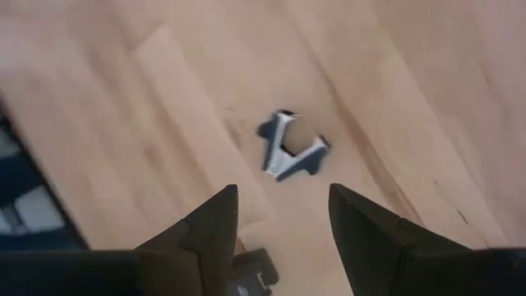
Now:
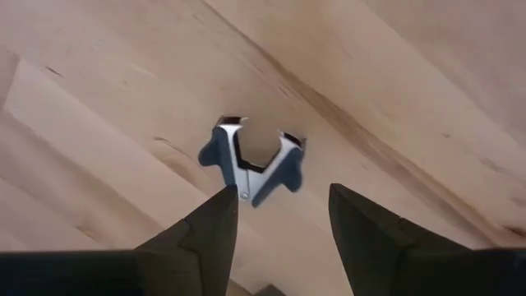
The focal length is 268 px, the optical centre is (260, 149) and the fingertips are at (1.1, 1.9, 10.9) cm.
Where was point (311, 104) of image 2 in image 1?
[345, 123]
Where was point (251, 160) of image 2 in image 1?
[288, 146]
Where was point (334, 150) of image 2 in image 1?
[350, 159]
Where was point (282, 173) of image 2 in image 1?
[307, 161]
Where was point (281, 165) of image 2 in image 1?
[308, 156]
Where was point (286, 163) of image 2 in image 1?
[313, 155]
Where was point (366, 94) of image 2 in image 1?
[386, 130]
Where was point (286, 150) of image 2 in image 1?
[316, 147]
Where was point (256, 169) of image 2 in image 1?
[289, 154]
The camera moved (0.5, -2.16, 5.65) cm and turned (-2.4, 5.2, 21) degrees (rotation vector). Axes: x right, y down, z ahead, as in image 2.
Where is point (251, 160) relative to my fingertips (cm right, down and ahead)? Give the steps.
Same point in image 1: (288, 146)
Lens distortion: small
With the camera's turn undone = (288, 146) rotated by (2.4, -5.2, -21) degrees = (259, 130)
Disparity in y = 130 - 160 = -30 px
Pixels from centre = 130 - 149 = -19 px
Depth = (focal length * move down - pixels from centre * move ahead) / disparity = (268 * (-2.16) - (-19) * 5.65) / (-30) = (-578.88 - (-107.35)) / (-30) = -471.53 / (-30) = 15.7 cm
Right of the camera = (x - centre x) * depth / focal length = (251 - 260) * 15.7 / 268 = -0.5 cm
Down from the camera = (y - centre y) * depth / focal length = (160 - 149) * 15.7 / 268 = 0.6 cm
Offset = (right, down, depth) - fingertips = (-0.5, 0.6, 15.7) - (1.1, 1.9, 10.9) = (-1.6, -1.3, 4.8) cm
If I closed now, would that point be between the fingertips? no
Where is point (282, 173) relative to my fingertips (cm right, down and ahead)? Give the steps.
Same point in image 1: (307, 161)
Lens distortion: small
With the camera's turn undone = (307, 161) rotated by (2.4, -5.2, -21) degrees = (282, 137)
Disparity in y = 137 - 173 = -36 px
Pixels from centre = 137 - 149 = -12 px
Depth = (focal length * move down - pixels from centre * move ahead) / disparity = (268 * (-2.16) - (-12) * 5.65) / (-36) = (-578.88 - (-67.8)) / (-36) = -511.08 / (-36) = 14.2 cm
Right of the camera = (x - centre x) * depth / focal length = (282 - 260) * 14.2 / 268 = 1.2 cm
Down from the camera = (y - centre y) * depth / focal length = (173 - 149) * 14.2 / 268 = 1.3 cm
Offset = (right, down, depth) - fingertips = (1.2, 1.3, 14.2) - (1.1, 1.9, 10.9) = (0.1, -0.6, 3.3) cm
If I closed now, would that point be between the fingertips? no
